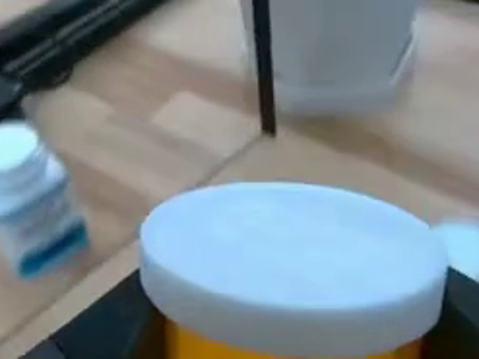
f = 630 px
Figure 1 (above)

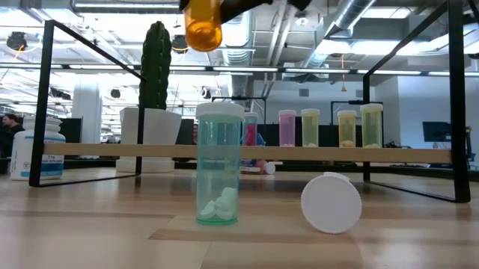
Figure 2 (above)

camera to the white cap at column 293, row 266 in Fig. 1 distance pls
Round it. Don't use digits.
Nine centimetres
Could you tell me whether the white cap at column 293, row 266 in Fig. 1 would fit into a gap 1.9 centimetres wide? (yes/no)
No
